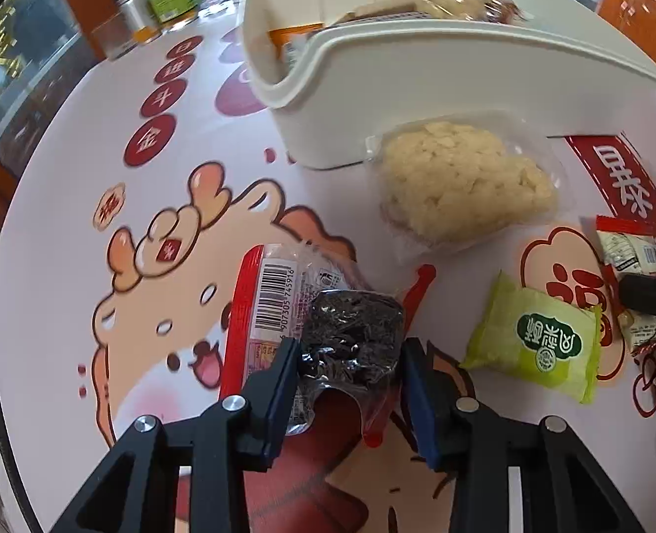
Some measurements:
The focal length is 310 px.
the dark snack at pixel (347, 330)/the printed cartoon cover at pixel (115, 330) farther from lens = the printed cartoon cover
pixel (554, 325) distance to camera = 10.5cm
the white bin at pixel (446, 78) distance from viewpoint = 11.1cm
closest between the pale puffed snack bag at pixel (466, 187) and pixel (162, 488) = pixel (162, 488)
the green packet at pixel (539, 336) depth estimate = 10.5cm
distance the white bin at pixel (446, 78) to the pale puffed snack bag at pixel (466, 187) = 5.2cm
